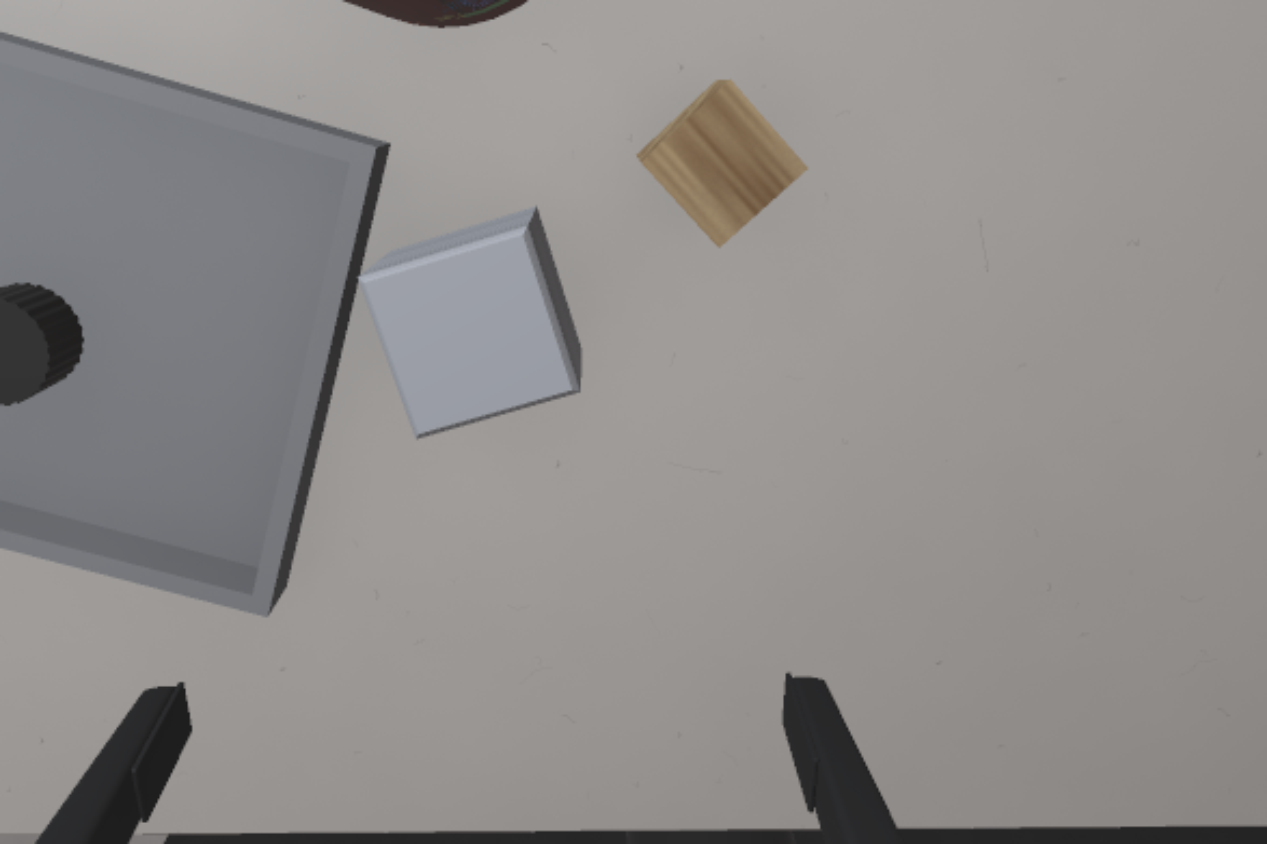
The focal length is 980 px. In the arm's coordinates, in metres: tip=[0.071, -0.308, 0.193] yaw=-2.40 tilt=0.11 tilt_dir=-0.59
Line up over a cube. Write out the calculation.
Cube: at (473, 322)
Going straight down, the gripper lands at: (530, 448)
Error right in the picture ≈ -0.009 m
Error up in the picture ≈ 0.045 m
Picture right, in the arm's axes = (cos(yaw), sin(yaw)) = (cos(-2.40), sin(-2.40)) = (-0.737, -0.675)
Picture up, in the arm's axes = (-sin(yaw), cos(yaw)) = (0.675, -0.737)
Move = error right × picture right + error up × picture up = -0.009 × (-0.737, -0.675) + 0.045 × (0.675, -0.737) = (0.037, -0.027) m
New position = tip + move = (0.071, -0.308) + (0.037, -0.027) = (0.108, -0.335) m
Length of the move = √(0.037² + (-0.027)²) = 0.046 m
Lined up before the move (within 0.02 m)? 0.046 ≥ 0.02, so no
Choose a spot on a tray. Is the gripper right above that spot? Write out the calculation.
Tray: at (150, 294)
Going straight down, the gripper lands at: (530, 448)
Error right in the picture ≈ -0.097 m
Error up in the picture ≈ 0.044 m
Picture right, in the arm's axes = (cos(yaw), sin(yaw)) = (cos(-2.40), sin(-2.40)) = (-0.737, -0.675)
Picture up, in the arm's axes = (-sin(yaw), cos(yaw)) = (0.675, -0.737)
Move = error right × picture right + error up × picture up = -0.097 × (-0.737, -0.675) + 0.044 × (0.675, -0.737) = (0.101, 0.033) m
New position = tip + move = (0.071, -0.308) + (0.101, 0.033) = (0.172, -0.275) m
Length of the move = √(0.101² + 0.033²) = 0.106 m
Lined up (within 0.02 m)? 0.106 ≥ 0.02, so no
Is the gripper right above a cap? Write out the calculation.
Cap: at (9, 344)
Going straight down, the gripper lands at: (530, 448)
Error right in the picture ≈ -0.125 m
Error up in the picture ≈ 0.036 m
Picture right, in the arm's axes = (cos(yaw), sin(yaw)) = (cos(-2.40), sin(-2.40)) = (-0.737, -0.675)
Picture up, in the arm's axes = (-sin(yaw), cos(yaw)) = (0.675, -0.737)
Move = error right × picture right + error up × picture up = -0.125 × (-0.737, -0.675) + 0.036 × (0.675, -0.737) = (0.116, 0.058) m
New position = tip + move = (0.071, -0.308) + (0.116, 0.058) = (0.187, -0.250) m
Length of the move = √(0.116² + 0.058²) = 0.130 m
Lined up (within 0.02 m)? 0.130 ≥ 0.02, so no
